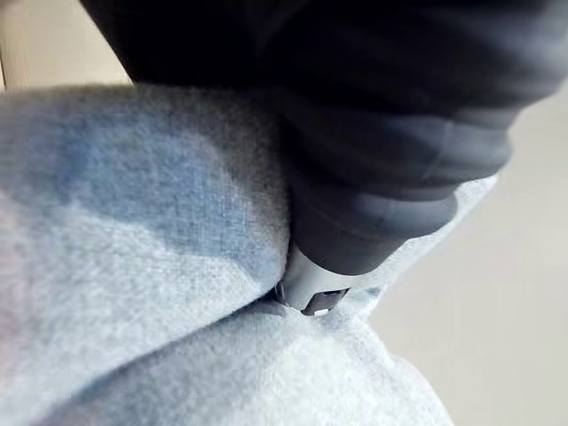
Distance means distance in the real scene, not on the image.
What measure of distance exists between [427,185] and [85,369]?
0.092 m

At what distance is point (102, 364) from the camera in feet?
0.219

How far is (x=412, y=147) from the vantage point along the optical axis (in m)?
0.053

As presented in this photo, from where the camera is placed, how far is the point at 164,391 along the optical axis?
7.2 cm

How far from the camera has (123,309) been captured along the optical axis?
65 millimetres

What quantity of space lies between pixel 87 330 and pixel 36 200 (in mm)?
31

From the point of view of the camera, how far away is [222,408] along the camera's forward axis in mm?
71

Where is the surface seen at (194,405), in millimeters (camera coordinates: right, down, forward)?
(-25, 48, 70)

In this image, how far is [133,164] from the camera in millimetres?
63

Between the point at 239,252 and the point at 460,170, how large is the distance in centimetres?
5.2

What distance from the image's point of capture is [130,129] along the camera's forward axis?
6.2cm

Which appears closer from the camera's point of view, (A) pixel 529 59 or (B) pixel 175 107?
(A) pixel 529 59

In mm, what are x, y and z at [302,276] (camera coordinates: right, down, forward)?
(3, 16, 77)

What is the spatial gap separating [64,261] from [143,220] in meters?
0.018

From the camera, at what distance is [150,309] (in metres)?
0.067

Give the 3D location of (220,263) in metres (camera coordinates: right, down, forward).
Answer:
(-0.017, 0.010, 0.066)

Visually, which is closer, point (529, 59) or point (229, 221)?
point (529, 59)

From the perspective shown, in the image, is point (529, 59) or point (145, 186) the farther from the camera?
point (145, 186)

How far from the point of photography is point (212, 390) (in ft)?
0.237

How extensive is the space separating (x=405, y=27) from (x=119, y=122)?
0.061 meters
